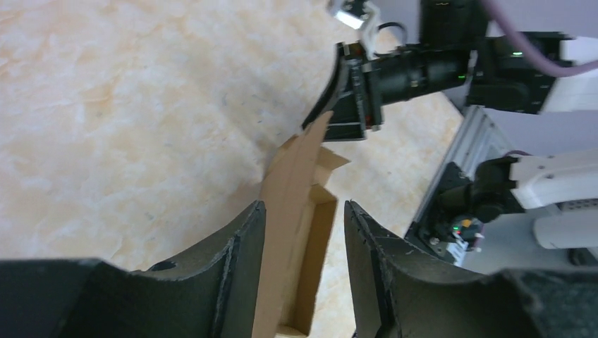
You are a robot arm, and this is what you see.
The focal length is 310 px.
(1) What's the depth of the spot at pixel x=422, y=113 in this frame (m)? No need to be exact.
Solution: 0.64
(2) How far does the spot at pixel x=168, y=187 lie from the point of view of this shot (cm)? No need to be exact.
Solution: 37
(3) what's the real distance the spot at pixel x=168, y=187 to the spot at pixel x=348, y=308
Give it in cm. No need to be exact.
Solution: 30
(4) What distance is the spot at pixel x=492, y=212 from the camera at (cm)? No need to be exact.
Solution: 46
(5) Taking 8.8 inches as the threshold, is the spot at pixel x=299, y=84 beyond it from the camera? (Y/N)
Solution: Y
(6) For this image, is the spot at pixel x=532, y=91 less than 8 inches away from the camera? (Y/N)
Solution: N
